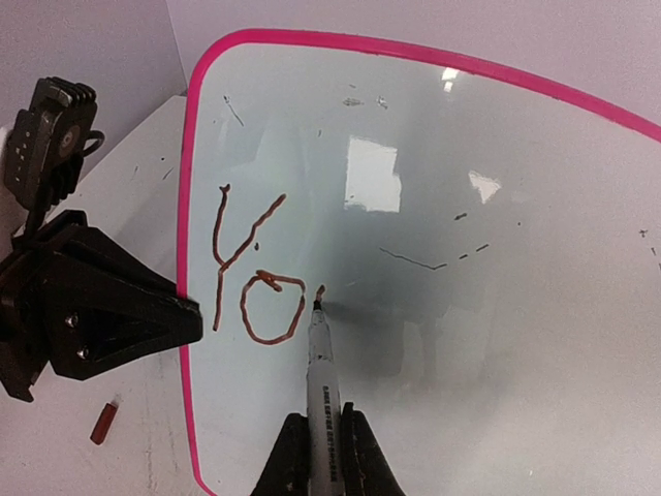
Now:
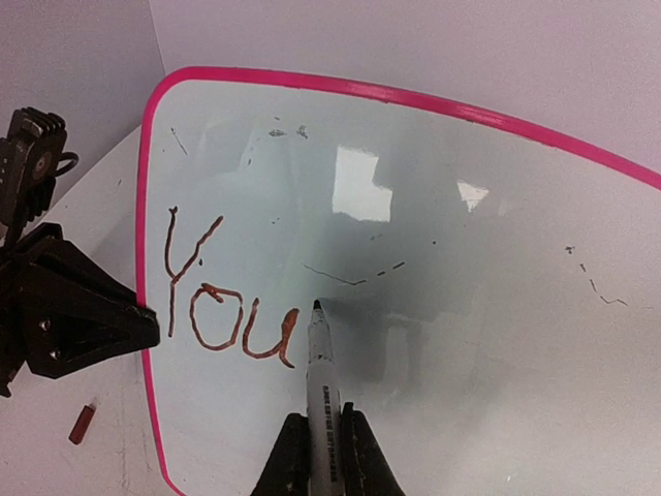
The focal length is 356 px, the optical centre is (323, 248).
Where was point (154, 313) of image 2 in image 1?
[197, 305]
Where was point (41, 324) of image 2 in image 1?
[68, 320]
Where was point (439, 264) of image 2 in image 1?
[523, 246]
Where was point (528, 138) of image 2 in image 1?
[609, 120]
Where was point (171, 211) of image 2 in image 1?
[223, 189]
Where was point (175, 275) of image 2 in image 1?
[224, 261]
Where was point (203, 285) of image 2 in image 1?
[259, 272]
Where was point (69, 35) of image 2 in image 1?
[82, 19]
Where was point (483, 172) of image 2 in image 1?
[568, 151]
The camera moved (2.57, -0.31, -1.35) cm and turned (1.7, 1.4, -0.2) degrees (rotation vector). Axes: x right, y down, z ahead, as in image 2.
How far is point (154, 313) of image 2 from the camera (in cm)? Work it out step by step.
Match in image 1: (197, 305)
Lens distortion: too large to triangulate
Depth ≈ 17.6 cm
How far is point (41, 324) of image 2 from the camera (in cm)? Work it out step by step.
Match in image 1: (68, 320)
Lens distortion: too large to triangulate
Depth ≈ 14.6 cm
